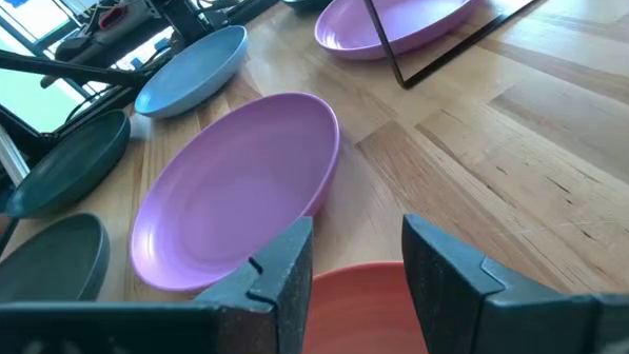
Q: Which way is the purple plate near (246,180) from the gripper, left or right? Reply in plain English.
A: In this image, the purple plate near (246,180) sits on the gripper's left.
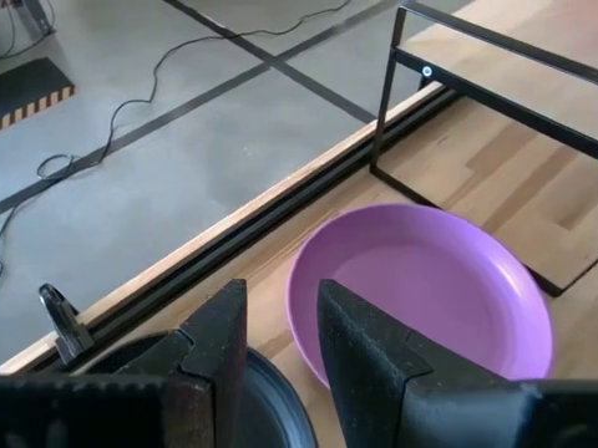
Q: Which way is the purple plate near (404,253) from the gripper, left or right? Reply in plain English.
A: In this image, the purple plate near (404,253) sits on the gripper's right.
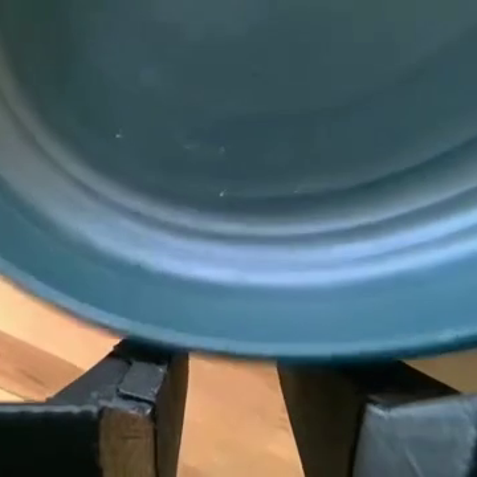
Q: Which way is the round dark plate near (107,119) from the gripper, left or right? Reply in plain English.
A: In this image, the round dark plate near (107,119) sits on the gripper's left.
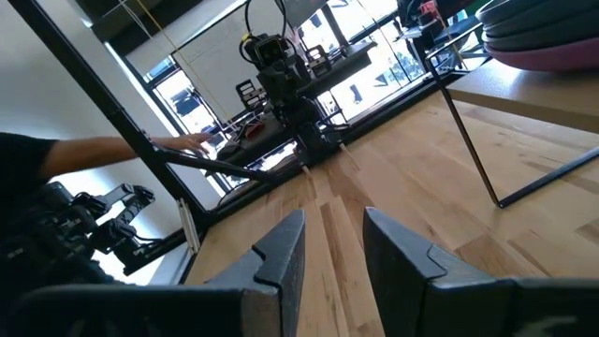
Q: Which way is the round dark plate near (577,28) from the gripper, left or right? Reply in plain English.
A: In this image, the round dark plate near (577,28) sits on the gripper's right.
